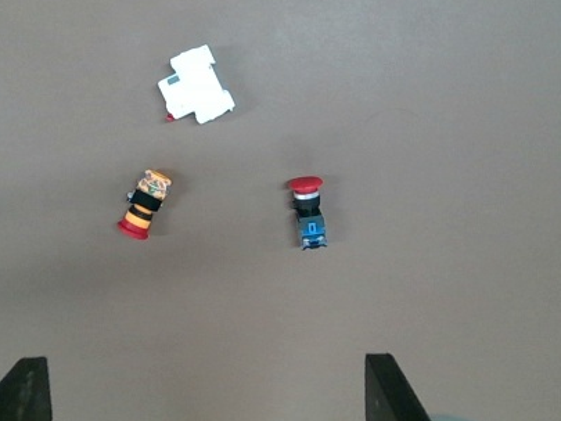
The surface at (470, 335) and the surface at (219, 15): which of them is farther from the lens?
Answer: the surface at (470, 335)
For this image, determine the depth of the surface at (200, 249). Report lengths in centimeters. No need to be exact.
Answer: 64 cm
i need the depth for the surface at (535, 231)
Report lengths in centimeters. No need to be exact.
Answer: 67 cm
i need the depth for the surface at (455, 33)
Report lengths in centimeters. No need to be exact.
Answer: 61 cm
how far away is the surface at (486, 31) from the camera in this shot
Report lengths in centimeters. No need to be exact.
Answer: 61 cm
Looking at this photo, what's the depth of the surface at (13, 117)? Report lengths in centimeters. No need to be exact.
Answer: 59 cm
